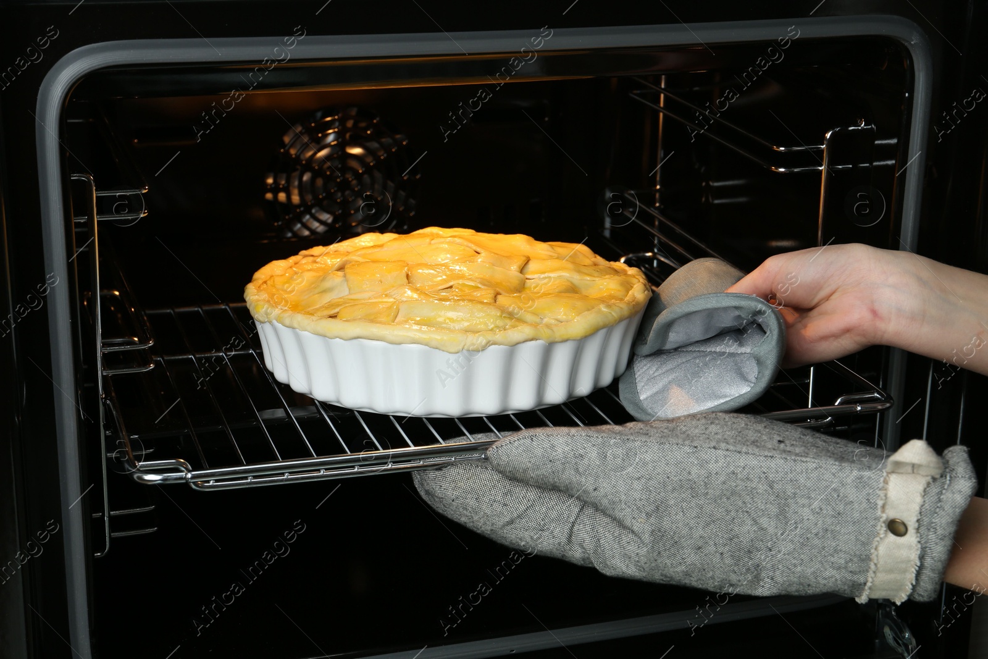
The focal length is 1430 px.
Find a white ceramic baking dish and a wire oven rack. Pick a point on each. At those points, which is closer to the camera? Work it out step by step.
White ceramic baking dish: pixel (446, 372), depth ~ 86.1 cm
Wire oven rack: pixel (317, 438), depth ~ 100.0 cm
Compare the depths: 86.1 < 100.0
Answer: white ceramic baking dish
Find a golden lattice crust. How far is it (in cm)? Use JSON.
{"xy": [449, 289], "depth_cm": 90.1}
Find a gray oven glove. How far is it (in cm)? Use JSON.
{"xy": [717, 504], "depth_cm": 77.8}
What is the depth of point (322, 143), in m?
1.080
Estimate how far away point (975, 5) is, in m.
0.846
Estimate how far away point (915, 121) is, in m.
0.857
